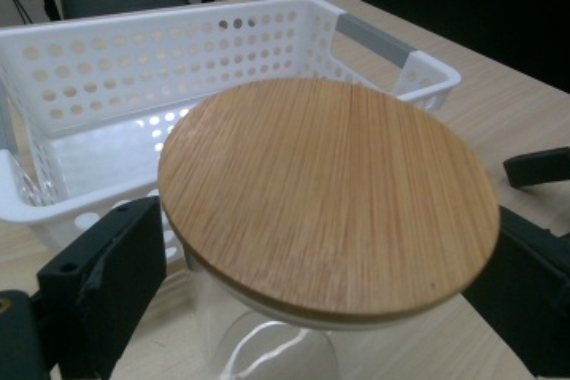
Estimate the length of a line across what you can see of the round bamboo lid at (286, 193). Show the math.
Real span ≈ 5.5 cm
Endpoints: (159, 172), (497, 228)
Span in the image = √((497 − 159)² + (228 − 172)²) = 343 px
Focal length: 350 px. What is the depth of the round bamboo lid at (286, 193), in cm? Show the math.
Depth = focal length × real span / span in the image = 350 × 5.5 / 343 = 5.6 cm
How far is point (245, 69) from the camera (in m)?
0.322
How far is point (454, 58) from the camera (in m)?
0.435
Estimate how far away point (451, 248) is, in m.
0.053
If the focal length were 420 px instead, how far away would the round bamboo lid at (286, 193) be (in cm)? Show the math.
Depth = focal length × real span / span in the image = 420 × 5.5 / 343 = 6.7 cm
